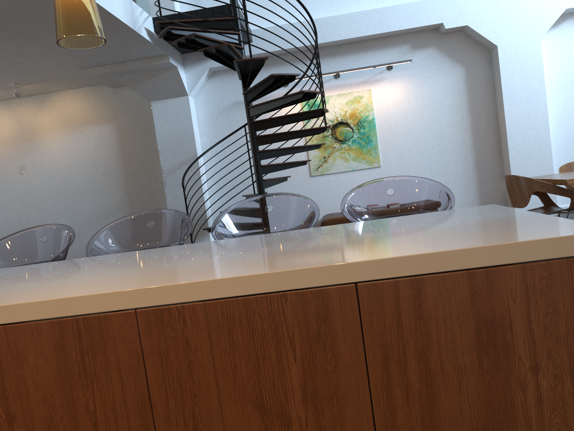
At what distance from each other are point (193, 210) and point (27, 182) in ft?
9.64

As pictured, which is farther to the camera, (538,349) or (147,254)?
(147,254)

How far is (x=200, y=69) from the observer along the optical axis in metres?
7.55

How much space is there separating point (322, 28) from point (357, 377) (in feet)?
22.6

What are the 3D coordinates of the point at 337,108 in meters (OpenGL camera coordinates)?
(0.79, 1.66, -7.71)

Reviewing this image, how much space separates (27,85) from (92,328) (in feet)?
24.0

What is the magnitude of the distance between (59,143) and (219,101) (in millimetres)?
2750

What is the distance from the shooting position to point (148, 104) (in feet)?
26.1

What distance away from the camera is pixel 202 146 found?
796cm

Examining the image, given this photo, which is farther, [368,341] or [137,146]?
[137,146]

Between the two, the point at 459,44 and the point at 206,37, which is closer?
the point at 206,37

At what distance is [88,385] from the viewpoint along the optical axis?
1292mm

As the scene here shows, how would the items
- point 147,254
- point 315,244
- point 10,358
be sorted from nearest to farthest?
point 10,358 < point 315,244 < point 147,254

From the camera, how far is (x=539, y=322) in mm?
1179

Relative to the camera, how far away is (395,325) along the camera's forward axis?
121cm

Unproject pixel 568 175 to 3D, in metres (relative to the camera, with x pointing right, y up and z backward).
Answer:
(2.55, 0.36, -4.51)

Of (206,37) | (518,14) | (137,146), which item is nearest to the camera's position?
(206,37)

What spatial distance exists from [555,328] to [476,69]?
23.4ft

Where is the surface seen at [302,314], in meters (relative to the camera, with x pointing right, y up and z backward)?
(0.04, -0.24, -1.23)

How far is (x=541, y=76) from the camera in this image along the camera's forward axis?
714 centimetres

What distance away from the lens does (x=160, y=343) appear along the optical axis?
1266 millimetres

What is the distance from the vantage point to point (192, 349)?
1.26 meters

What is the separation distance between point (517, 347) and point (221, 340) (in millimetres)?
719
